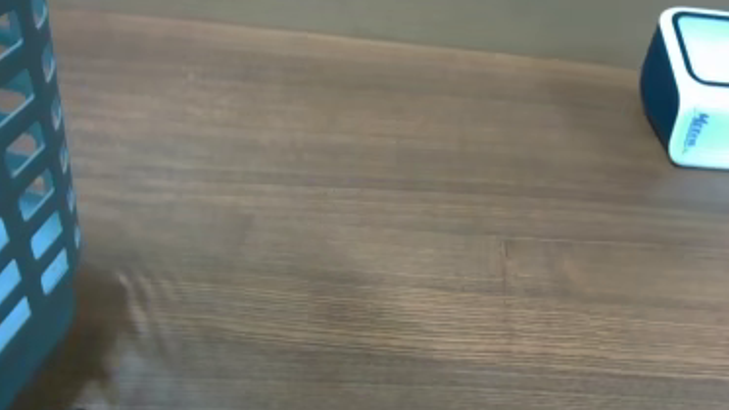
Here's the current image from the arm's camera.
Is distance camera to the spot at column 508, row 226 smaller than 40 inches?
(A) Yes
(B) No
A

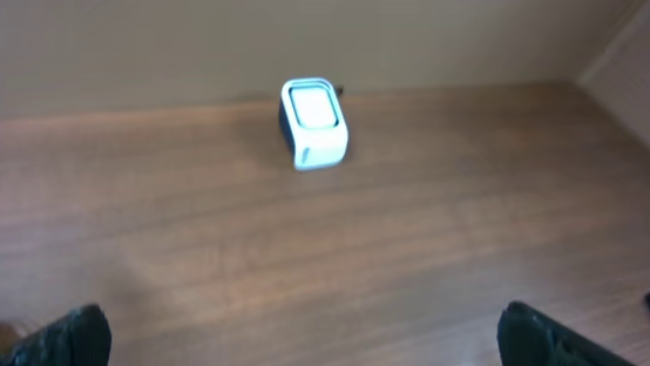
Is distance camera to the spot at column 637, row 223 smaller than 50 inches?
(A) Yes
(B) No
A

